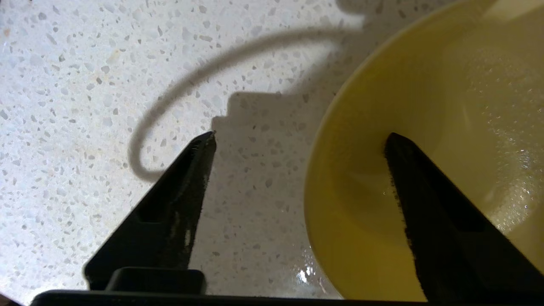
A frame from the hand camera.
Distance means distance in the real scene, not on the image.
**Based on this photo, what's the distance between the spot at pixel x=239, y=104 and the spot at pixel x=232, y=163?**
~3 cm

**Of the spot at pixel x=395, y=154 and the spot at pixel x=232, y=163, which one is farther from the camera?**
the spot at pixel x=232, y=163

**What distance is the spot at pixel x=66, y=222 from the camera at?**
~16 cm

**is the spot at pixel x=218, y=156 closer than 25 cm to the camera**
yes

